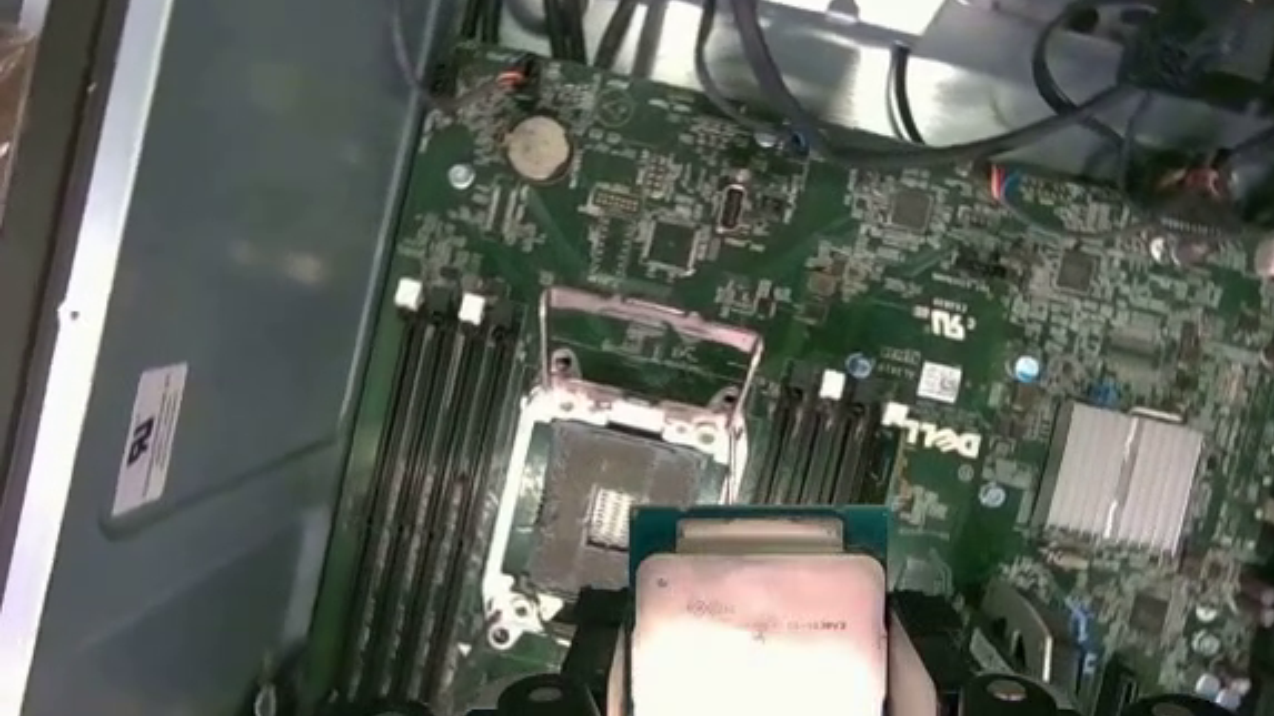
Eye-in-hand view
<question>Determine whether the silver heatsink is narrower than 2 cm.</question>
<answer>no</answer>
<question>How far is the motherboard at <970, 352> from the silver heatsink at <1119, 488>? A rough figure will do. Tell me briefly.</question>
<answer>As the crow flies, the motherboard at <970, 352> to the silver heatsink at <1119, 488> is 6 cm.</answer>
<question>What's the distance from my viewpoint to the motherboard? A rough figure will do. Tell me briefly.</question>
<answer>Relative to the camera, the motherboard sits at a depth of 29 cm.</answer>
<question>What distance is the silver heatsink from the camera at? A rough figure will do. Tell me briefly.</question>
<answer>The depth of the silver heatsink is 28 cm.</answer>
